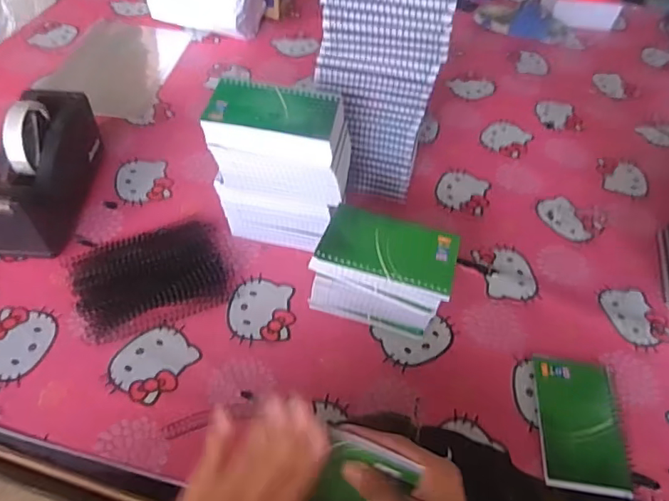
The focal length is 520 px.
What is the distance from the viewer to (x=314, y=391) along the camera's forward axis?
53.2 centimetres

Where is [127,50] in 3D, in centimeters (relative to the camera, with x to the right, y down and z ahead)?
(-37.2, -36.1, 93.0)

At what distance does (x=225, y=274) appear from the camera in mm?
607

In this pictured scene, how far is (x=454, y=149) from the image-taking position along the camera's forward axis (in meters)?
0.795

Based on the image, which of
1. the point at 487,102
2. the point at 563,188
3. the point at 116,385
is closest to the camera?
the point at 116,385

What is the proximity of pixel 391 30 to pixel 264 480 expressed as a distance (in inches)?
17.56

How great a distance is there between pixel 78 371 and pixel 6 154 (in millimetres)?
257

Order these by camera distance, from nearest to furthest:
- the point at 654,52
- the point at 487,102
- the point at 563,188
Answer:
the point at 563,188, the point at 487,102, the point at 654,52

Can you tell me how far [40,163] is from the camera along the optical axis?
1.969 feet

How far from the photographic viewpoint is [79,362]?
1.730 feet

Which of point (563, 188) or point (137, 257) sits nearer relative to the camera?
point (137, 257)

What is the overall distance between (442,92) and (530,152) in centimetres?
18.6

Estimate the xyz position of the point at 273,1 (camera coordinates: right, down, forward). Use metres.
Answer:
(-0.113, -0.467, 0.965)

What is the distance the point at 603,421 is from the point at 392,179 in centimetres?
37.0

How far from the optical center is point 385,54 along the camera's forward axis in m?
0.562

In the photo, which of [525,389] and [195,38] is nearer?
[525,389]

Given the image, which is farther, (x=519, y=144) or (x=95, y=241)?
(x=519, y=144)

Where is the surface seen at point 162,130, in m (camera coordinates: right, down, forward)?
(-0.259, -0.180, 0.775)

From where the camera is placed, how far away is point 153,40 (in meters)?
0.957

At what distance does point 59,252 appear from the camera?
1.991 feet

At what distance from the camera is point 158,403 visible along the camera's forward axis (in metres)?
0.510

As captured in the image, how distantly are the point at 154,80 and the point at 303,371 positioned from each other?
2.082 ft

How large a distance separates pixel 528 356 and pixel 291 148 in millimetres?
346
